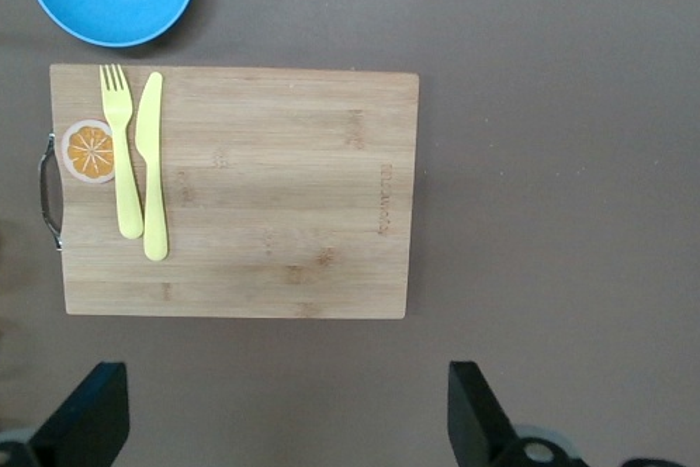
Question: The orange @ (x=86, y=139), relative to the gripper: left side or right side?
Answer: Should be left.

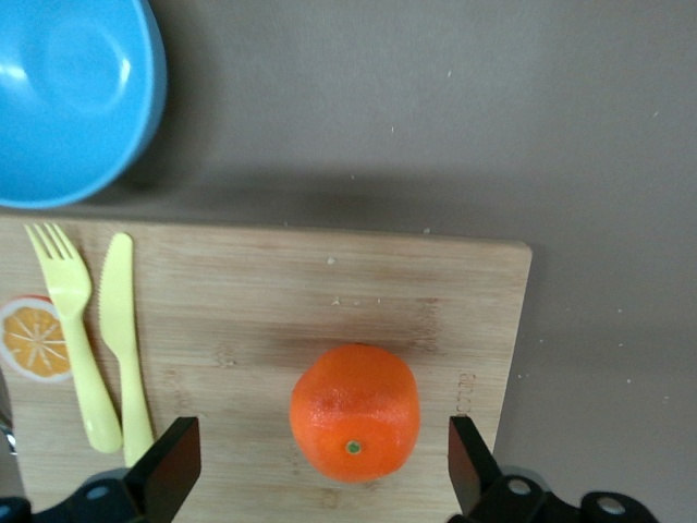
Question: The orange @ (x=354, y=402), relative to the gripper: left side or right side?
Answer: Should be right.

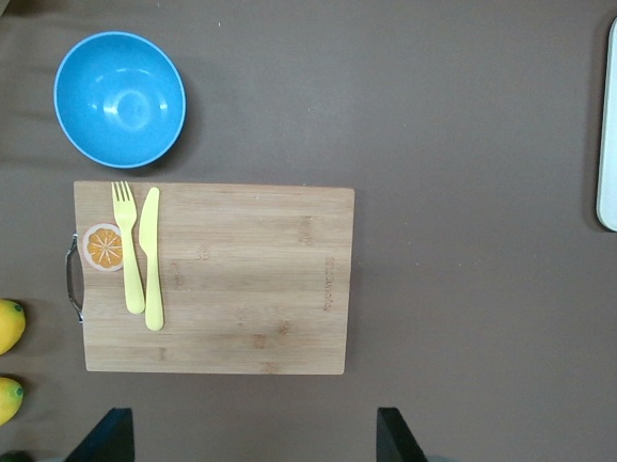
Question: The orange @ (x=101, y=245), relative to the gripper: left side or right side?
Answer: Should be left.

